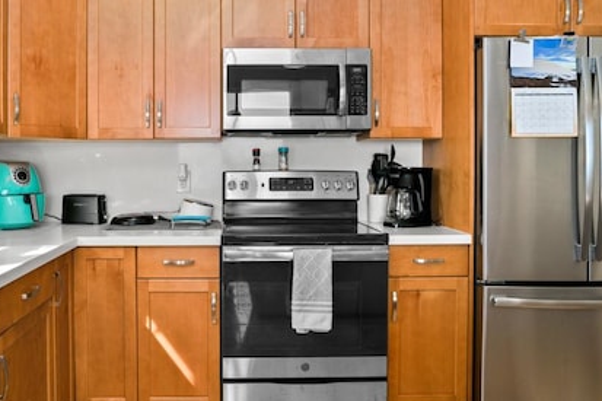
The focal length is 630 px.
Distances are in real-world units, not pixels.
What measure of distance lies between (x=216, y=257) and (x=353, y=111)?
3.21ft

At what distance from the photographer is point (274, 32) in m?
3.10

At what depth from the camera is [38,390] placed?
2.26 meters

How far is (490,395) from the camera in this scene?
9.30ft

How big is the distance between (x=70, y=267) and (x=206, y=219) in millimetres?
696

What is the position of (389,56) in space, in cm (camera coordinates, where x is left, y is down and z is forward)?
(-43, -71, 316)

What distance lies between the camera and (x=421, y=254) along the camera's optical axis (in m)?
2.89

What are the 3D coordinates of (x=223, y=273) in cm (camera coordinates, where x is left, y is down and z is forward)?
(34, 32, 276)

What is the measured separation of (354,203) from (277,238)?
2.09ft

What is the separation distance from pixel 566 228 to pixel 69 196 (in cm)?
236

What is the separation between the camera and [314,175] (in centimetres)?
322

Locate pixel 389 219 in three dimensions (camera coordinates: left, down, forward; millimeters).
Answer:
(-440, 94, 3232)

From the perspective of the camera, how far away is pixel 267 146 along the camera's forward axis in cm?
342

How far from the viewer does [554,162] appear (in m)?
2.77

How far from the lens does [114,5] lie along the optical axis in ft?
9.91

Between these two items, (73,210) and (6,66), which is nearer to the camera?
(6,66)

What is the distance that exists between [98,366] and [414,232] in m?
1.55

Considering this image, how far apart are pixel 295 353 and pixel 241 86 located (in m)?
1.27

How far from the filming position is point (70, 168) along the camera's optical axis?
332 centimetres
